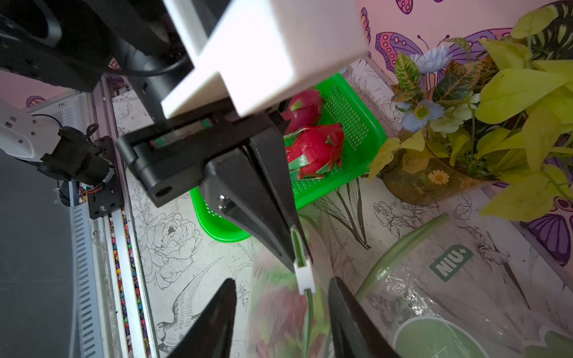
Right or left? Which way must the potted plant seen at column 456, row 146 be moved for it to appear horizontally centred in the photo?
left
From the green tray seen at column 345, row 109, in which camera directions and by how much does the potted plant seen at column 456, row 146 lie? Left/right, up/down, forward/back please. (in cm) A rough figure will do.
right: 10 / down: 10 / back: 17
